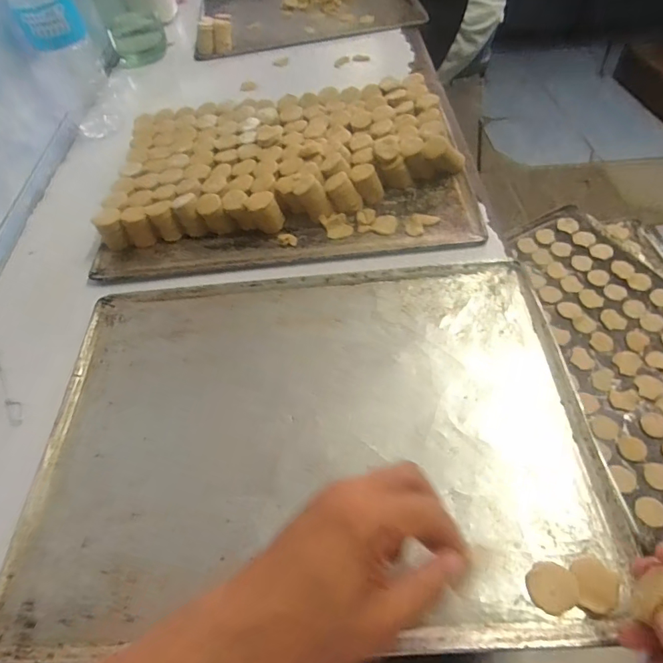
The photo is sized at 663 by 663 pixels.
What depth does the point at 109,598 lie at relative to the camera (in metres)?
0.322

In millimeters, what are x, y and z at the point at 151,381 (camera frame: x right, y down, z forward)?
(-176, 49, 442)

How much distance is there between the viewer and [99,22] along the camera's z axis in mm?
883

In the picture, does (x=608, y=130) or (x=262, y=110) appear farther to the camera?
(x=608, y=130)

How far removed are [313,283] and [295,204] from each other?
0.126 meters

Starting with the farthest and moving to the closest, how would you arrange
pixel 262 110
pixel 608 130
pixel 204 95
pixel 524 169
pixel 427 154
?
pixel 608 130
pixel 524 169
pixel 204 95
pixel 262 110
pixel 427 154

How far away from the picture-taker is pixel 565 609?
294mm

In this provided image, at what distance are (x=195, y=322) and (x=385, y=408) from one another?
0.222 m

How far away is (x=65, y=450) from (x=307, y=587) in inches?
11.17

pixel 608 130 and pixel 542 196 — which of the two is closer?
pixel 542 196

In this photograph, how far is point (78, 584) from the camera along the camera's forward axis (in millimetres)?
331

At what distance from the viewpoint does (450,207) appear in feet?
1.752

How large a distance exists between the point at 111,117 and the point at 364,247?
548 millimetres

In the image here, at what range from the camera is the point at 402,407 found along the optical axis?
40.4 centimetres

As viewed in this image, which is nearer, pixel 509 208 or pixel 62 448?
pixel 62 448

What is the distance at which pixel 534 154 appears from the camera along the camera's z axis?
7.069ft

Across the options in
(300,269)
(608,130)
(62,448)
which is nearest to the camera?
(62,448)

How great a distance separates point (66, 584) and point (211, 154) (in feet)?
1.664

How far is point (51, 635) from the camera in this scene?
313 mm

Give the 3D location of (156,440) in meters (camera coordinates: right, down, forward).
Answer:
(-0.156, 0.097, 0.404)

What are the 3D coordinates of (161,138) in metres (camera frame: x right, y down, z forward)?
(-0.243, -0.276, 0.647)

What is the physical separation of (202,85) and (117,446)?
797 mm

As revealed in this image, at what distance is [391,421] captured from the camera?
395 millimetres
